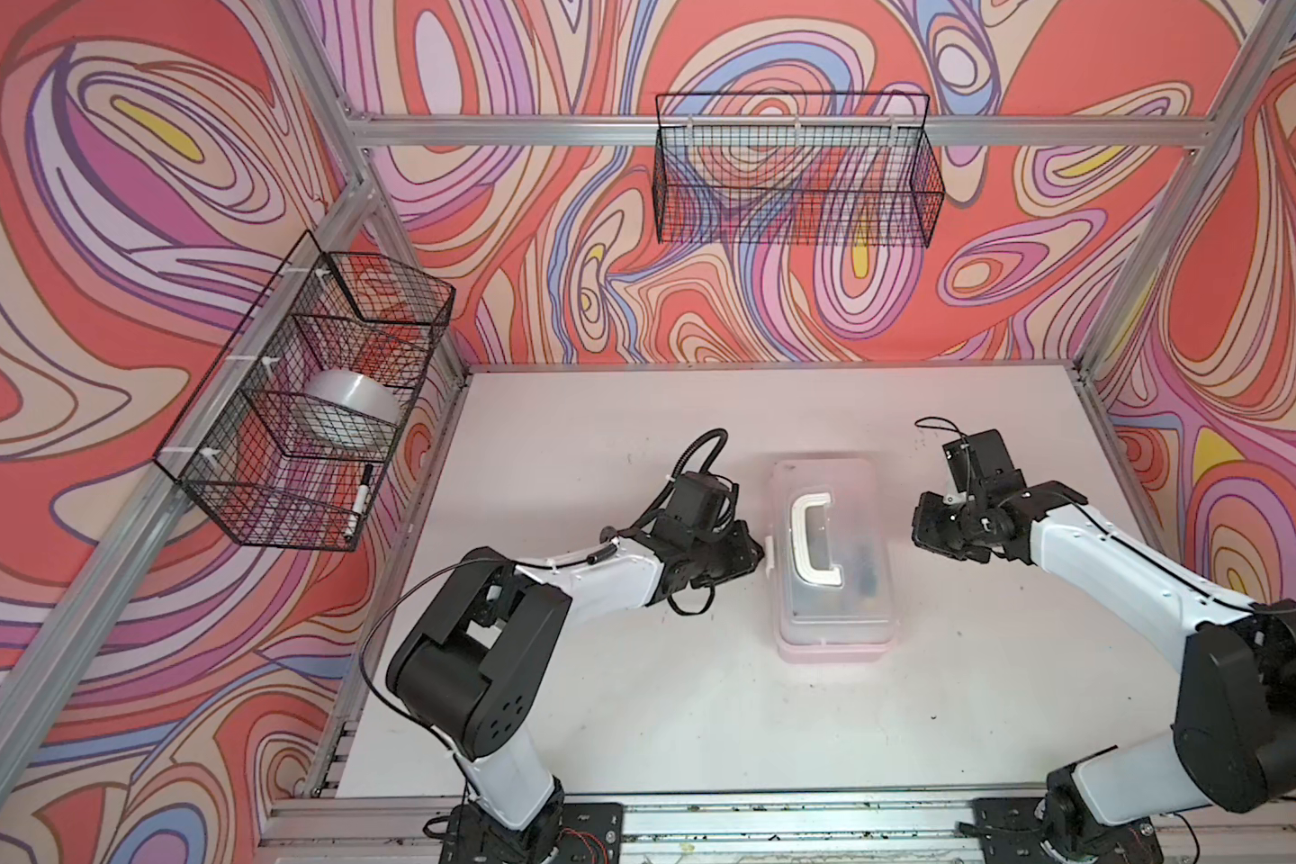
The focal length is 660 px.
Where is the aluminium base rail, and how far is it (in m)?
(720, 862), 0.735 m
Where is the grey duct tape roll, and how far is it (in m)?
(363, 393), 0.751 m
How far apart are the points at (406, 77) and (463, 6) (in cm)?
12.9
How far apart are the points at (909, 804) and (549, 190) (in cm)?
98.2
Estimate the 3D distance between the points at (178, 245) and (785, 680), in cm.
83.0
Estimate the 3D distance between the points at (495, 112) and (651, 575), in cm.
69.4
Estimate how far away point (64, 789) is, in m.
0.536
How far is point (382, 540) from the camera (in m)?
1.021
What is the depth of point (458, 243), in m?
1.079
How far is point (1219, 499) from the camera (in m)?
0.935
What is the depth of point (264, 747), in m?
0.763
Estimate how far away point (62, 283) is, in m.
0.547
